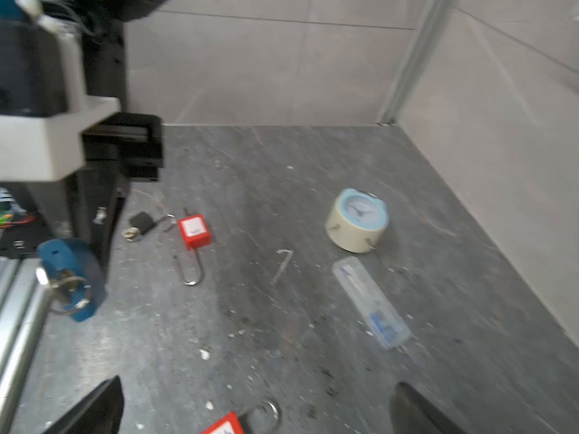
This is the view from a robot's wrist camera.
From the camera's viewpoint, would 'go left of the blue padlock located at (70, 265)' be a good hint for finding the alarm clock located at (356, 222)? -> No
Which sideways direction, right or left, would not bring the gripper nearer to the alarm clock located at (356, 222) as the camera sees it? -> Left
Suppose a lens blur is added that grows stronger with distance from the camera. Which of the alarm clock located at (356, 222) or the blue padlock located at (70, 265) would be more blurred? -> The alarm clock
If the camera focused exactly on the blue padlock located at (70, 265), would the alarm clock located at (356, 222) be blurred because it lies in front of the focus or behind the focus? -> Behind the focus
